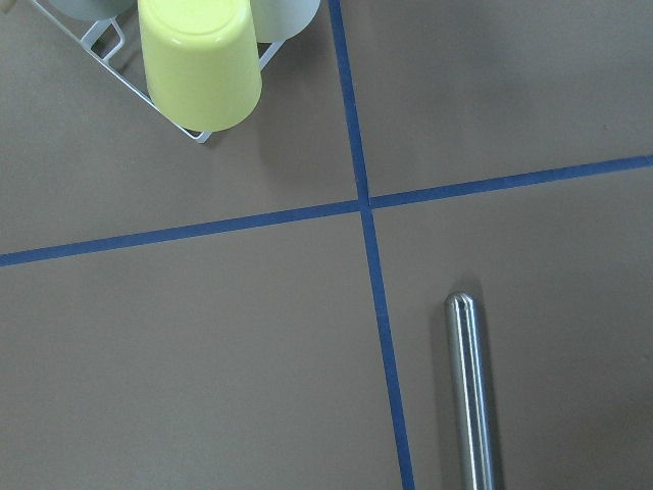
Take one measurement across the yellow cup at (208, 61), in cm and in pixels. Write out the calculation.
Physical span ~ 6.5 cm
Opposite edges: (145, 69), (258, 56)
Apparent span = sqrt((258 - 145)**2 + (69 - 56)**2) = 114 px
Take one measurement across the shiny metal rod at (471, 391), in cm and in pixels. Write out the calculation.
Physical span ~ 2.5 cm
Opposite edges: (454, 393), (486, 390)
Apparent span = sqrt((486 - 454)**2 + (393 - 390)**2) = 32 px
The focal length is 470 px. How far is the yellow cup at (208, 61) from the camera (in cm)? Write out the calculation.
Distance = focal length * physical span / apparent span = 470 * 6.5 / 114 = 26.8 cm
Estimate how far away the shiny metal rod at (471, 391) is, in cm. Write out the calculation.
Distance = focal length * physical span / apparent span = 470 * 2.5 / 32 = 36.7 cm
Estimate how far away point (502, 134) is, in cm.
39.1
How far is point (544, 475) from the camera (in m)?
0.382
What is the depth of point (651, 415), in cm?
38.0
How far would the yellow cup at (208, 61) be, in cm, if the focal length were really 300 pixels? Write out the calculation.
Distance = focal length * physical span / apparent span = 300 * 6.5 / 114 = 17.1 cm
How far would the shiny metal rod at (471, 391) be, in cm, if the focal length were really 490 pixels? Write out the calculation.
Distance = focal length * physical span / apparent span = 490 * 2.5 / 32 = 38.3 cm
